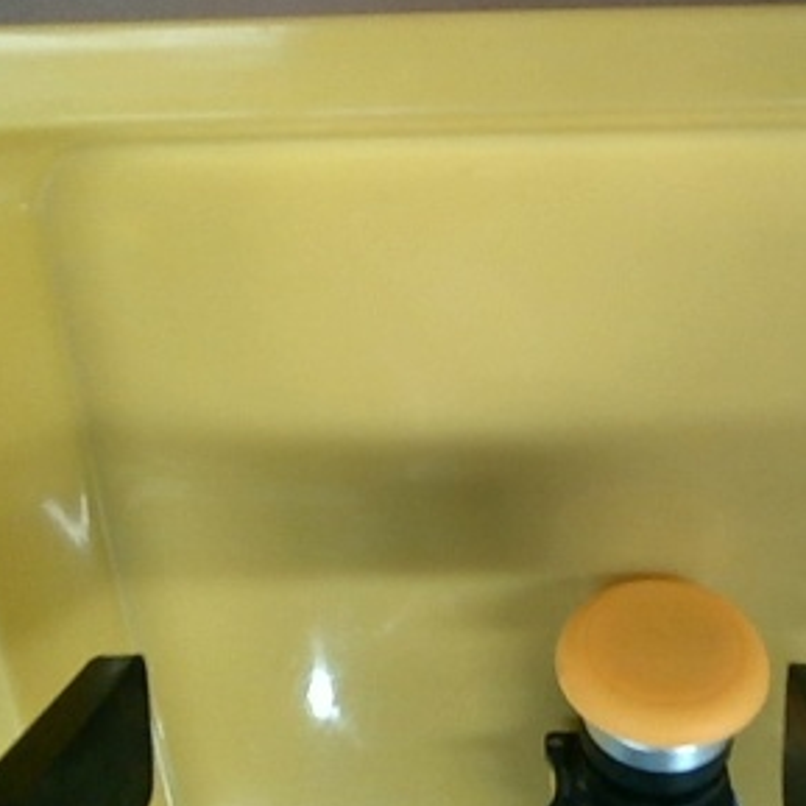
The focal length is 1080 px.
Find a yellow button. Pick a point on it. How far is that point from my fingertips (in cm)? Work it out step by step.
Where the fingertips would meet: pixel (479, 690), depth: about 16.4 cm
Yellow button: pixel (665, 667), depth: about 19.5 cm
Ahead = object depth - fingertip depth = 19.5 - 16.4 = 3.1 cm
Right of the fingertips: about 3.1 cm
Down from the fingertips: about 0.7 cm
Total distance = sqrt(ahead^2 + right^2 + down^2) = sqrt(3.1^2 + 3.1^2 + 0.7^2) = 4.4 cm
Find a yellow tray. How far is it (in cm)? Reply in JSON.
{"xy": [274, 355], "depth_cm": 19.4}
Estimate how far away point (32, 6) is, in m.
0.172
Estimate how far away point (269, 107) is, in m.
0.149
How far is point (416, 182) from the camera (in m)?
0.182
